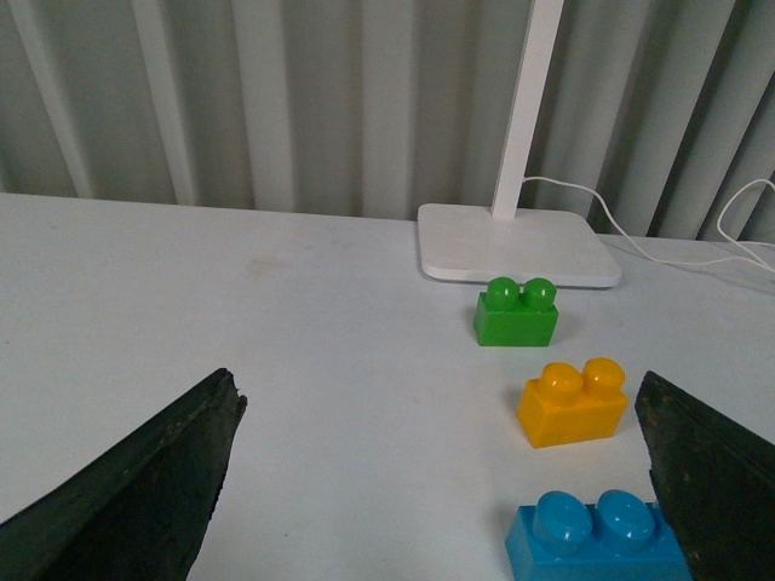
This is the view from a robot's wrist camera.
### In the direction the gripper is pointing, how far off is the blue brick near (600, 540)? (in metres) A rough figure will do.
0.06 m from the fingertips.

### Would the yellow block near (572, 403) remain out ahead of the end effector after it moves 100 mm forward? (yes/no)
yes

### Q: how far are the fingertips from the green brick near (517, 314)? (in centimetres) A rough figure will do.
My estimate: 32 cm.

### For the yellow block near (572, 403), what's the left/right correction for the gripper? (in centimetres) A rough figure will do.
11 cm to the right.

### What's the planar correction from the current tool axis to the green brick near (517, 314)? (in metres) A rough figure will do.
Move 0.10 m to the right and 0.15 m down.

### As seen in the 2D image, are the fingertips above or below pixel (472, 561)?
In the 2D image, the fingertips are above pixel (472, 561).

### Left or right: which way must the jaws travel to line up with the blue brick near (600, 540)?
From what I can see, right.

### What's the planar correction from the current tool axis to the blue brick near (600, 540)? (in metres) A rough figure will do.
The in-plane displacement from the gripper axis to the blue brick near (600, 540) amounts to 0.09 m to the right and 0.15 m down.

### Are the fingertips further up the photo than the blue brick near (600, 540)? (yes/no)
Yes.

